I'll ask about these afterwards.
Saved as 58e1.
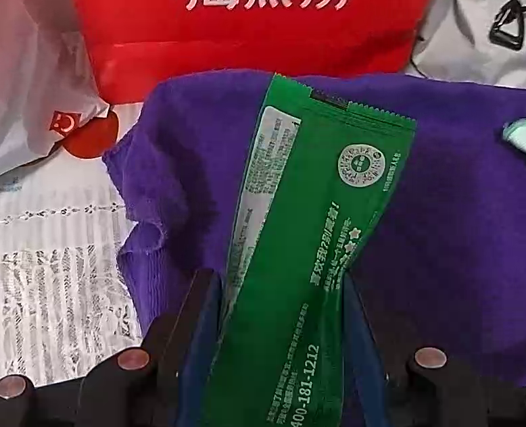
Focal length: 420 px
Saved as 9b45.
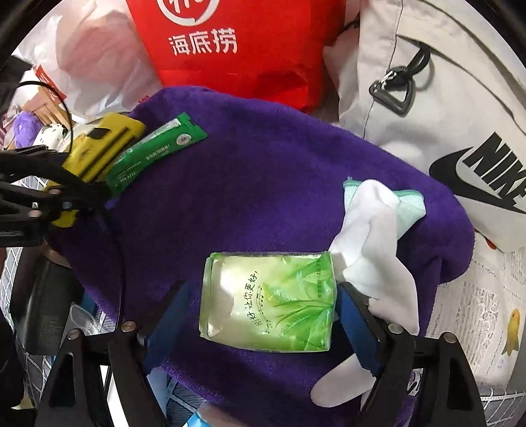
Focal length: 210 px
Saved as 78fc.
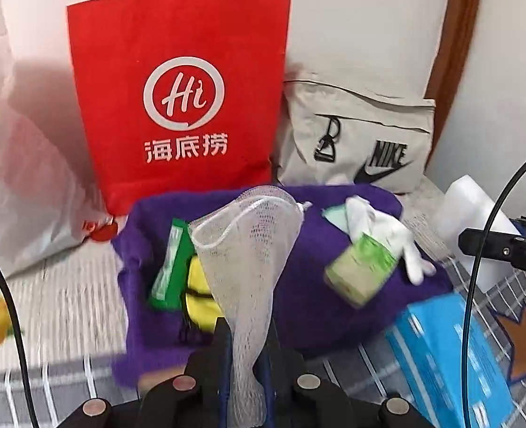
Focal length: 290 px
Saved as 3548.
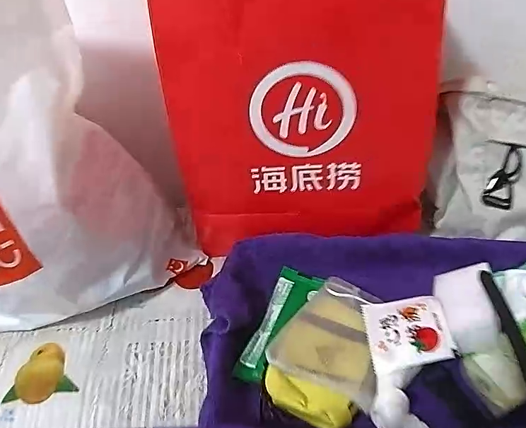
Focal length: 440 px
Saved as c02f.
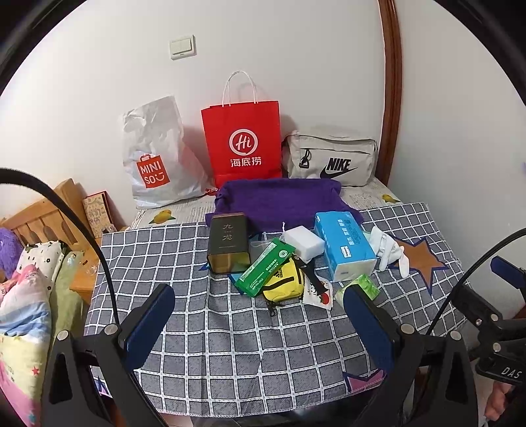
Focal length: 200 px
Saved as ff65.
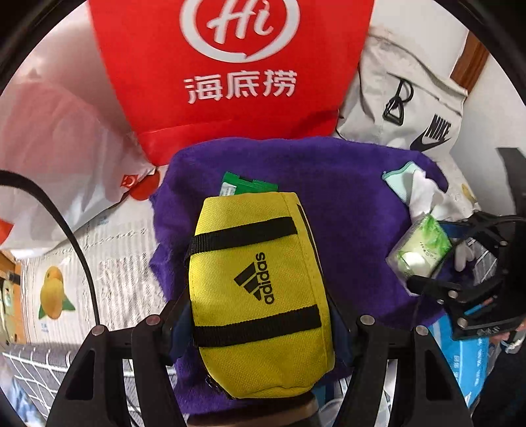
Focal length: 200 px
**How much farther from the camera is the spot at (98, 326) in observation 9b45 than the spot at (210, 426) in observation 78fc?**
7.1cm.

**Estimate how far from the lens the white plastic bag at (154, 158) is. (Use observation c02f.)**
About 47.7cm.

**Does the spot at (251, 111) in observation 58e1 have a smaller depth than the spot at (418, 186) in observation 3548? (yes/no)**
Yes.

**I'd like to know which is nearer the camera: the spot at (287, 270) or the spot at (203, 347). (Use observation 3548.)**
The spot at (203, 347).

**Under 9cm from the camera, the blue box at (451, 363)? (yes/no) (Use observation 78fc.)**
No.

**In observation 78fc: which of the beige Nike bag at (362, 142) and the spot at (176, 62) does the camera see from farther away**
The beige Nike bag at (362, 142).

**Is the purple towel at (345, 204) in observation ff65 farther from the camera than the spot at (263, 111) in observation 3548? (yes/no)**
No.

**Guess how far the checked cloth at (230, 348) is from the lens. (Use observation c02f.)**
About 27.1cm.

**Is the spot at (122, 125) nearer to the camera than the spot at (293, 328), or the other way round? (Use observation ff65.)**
The spot at (293, 328).

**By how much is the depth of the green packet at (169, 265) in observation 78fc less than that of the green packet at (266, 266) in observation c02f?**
9.1cm.

